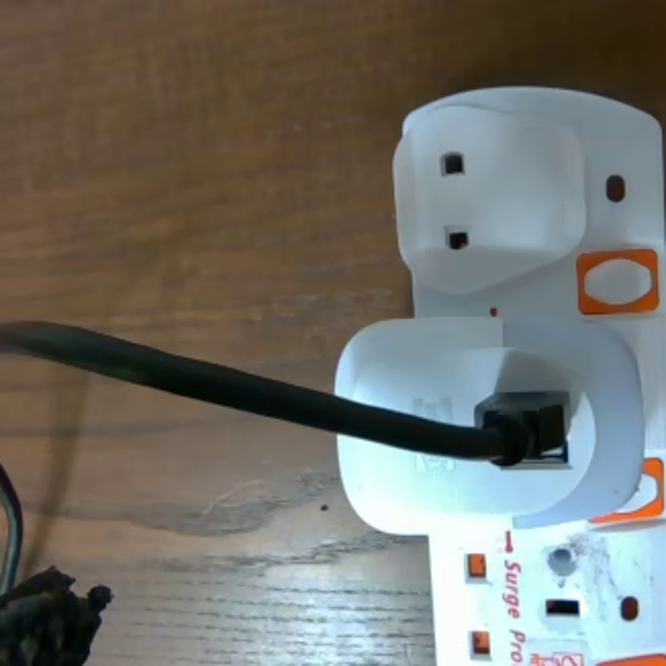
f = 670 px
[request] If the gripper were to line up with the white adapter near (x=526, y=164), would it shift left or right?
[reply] Right
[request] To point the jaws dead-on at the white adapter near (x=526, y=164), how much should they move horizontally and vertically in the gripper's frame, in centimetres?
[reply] Right: 3.4 cm; up: 4.8 cm
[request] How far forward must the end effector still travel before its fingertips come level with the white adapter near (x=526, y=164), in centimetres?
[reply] 9.7 cm
